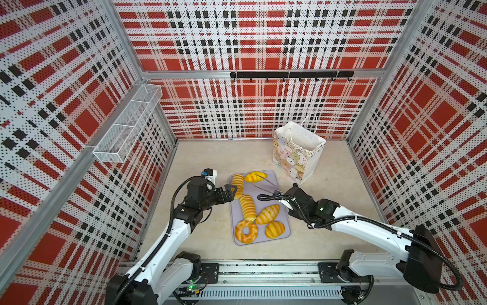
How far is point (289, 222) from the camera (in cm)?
87.6
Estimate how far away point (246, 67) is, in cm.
91.1
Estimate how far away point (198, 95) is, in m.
1.025
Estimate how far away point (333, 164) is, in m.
1.118
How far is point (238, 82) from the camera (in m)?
0.972
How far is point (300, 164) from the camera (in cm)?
90.0
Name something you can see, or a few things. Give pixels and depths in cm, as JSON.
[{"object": "cartoon animal paper bag", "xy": [297, 147], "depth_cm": 84.8}, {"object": "croissant shaped bread", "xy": [268, 214], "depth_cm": 86.4}, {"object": "round striped bun", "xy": [274, 229], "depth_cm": 82.1}, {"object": "white wire mesh basket", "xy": [116, 145], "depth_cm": 69.4}, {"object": "aluminium base rail", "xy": [229, 280], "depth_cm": 74.5}, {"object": "black hook rail", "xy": [266, 75], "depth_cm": 90.0}]
